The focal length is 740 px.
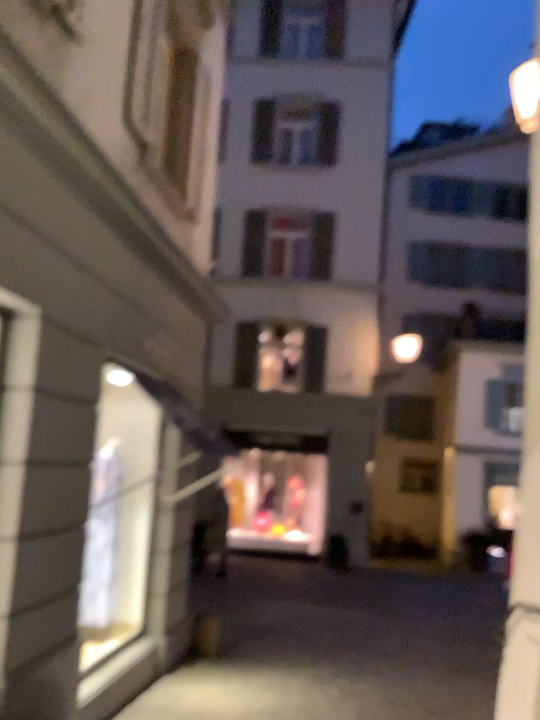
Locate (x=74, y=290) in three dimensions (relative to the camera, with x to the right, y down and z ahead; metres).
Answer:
(-1.17, -0.42, 4.39)

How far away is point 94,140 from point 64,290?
3.41ft

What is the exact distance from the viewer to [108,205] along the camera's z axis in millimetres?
4764

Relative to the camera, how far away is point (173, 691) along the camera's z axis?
4737mm

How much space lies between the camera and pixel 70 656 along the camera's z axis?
4312 mm

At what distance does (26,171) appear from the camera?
12.0ft

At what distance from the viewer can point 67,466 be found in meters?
4.35

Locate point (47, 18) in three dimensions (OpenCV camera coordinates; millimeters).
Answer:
(-1187, -1817, 3960)

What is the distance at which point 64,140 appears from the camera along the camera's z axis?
395 centimetres

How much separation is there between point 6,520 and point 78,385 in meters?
0.95

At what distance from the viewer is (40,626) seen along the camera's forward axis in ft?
13.5

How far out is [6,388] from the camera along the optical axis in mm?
4023

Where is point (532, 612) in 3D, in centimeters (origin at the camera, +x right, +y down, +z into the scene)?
(149, 143, 415)

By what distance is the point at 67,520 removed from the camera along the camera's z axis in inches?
171
